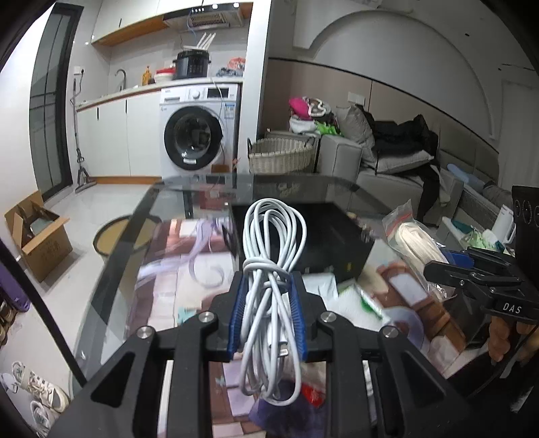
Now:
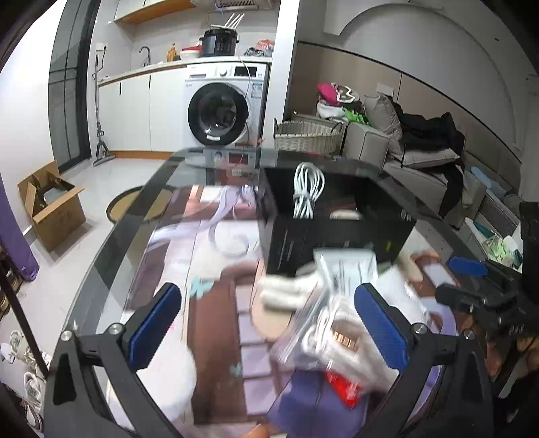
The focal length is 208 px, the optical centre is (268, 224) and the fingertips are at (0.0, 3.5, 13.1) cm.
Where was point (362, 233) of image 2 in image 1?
[321, 258]
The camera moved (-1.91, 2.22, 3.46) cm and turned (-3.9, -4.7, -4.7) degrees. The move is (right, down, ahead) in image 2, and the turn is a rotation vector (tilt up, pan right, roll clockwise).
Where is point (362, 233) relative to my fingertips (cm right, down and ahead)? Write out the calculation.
Same point in image 1: (321, 258)
Lens distortion: too large to triangulate
Estimated depth ≈ 19.8 cm
Right of the camera ≈ 9.7 cm
Down from the camera ≈ 0.9 cm
Offset = (right, down, depth) − fingertips = (9.7, 0.9, 19.8) − (0.0, 3.5, 13.1) = (9.7, -2.6, 6.7) cm
Is that point where the fingertips would close? no
